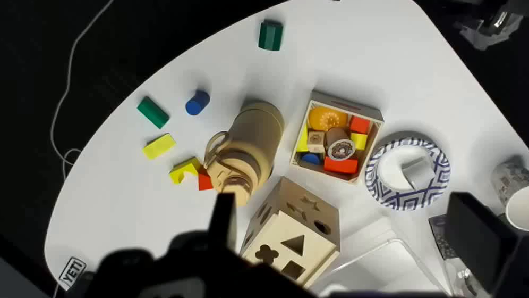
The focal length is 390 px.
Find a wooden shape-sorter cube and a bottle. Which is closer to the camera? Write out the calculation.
Wooden shape-sorter cube: pixel (292, 229), depth ≈ 69.7 cm
Bottle: pixel (238, 159), depth ≈ 53.8 cm
Comparison: 53.8 < 69.7
Closer: bottle
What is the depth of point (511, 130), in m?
0.704
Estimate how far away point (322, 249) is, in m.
0.703
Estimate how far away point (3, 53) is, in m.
1.684
